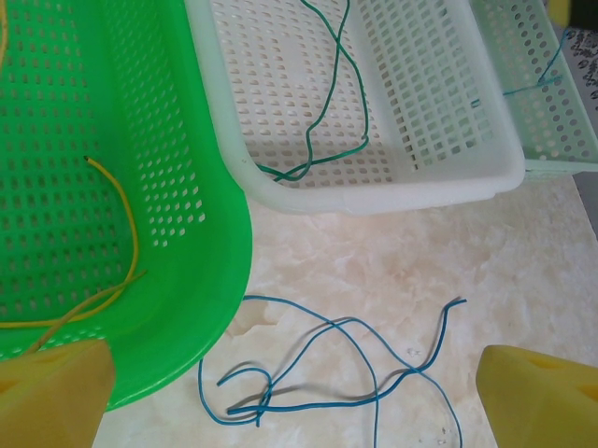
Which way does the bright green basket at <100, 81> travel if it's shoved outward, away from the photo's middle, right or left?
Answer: left
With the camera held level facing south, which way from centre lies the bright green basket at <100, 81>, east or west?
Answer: east
